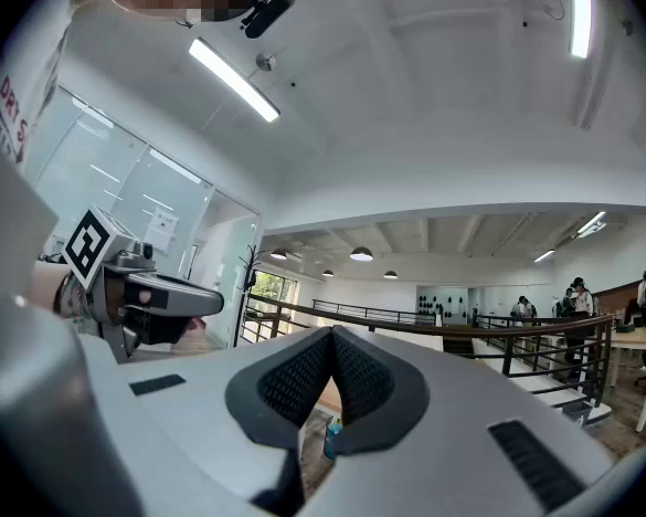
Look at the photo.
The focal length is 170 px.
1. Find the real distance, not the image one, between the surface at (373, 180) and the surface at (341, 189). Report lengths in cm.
Roughly 48.9cm.
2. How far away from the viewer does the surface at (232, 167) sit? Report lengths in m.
The surface at (232, 167) sits about 2.455m away.
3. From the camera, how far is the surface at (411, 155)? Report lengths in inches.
Maybe 70.3in.
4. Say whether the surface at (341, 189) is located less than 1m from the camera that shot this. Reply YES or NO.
NO
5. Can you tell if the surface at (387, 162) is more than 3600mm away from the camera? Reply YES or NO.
NO
